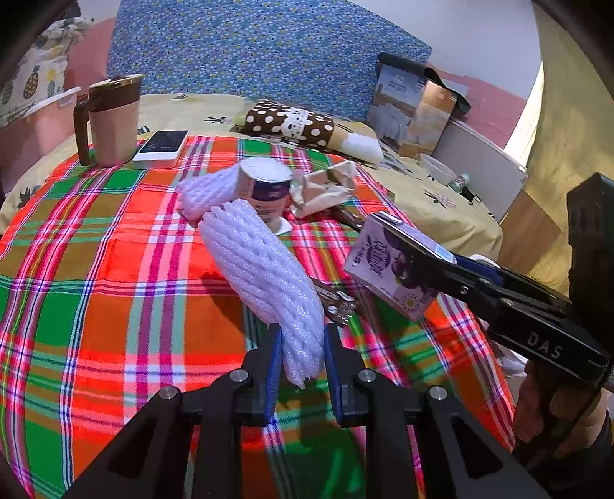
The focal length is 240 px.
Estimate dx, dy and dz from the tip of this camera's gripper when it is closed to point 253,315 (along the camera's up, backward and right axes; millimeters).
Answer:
(3, -33, -36)

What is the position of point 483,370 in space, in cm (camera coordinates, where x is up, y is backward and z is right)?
(-10.7, -18.3, 19.2)

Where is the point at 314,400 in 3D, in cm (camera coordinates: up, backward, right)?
(-8.2, -13.3, 0.6)

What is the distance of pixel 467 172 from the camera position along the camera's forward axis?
3.351 ft

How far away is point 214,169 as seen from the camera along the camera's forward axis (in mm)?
276

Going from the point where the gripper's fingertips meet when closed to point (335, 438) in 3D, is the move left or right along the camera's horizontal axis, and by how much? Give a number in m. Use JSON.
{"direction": "right", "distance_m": 0.019}

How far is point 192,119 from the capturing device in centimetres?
65.7

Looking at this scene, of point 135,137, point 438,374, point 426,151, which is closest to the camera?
point 438,374

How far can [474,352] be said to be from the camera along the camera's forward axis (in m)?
0.197

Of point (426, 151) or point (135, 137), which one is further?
point (426, 151)

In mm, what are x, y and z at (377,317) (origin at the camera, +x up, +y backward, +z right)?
(-41, -196, 63)

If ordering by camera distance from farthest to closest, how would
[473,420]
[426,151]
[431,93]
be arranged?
[426,151] > [431,93] > [473,420]

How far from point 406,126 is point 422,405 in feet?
4.382

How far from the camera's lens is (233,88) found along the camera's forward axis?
38.21 inches

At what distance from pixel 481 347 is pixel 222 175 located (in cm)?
33.2

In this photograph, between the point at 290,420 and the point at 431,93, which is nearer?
the point at 290,420

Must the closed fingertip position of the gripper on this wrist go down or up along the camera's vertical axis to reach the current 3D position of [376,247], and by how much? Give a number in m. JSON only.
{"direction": "up", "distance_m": 0.051}

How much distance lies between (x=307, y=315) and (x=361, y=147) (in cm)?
74.2

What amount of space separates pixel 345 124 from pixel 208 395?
897mm

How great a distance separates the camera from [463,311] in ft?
0.771

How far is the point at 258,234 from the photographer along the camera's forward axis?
0.128 metres

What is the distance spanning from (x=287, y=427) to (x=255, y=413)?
67 mm

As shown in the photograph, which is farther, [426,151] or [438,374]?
[426,151]

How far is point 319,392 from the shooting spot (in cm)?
13.8

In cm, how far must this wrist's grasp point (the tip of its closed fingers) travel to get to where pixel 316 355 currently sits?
2.4

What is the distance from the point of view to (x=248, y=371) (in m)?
0.082

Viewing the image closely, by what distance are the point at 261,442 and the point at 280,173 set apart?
0.657 ft
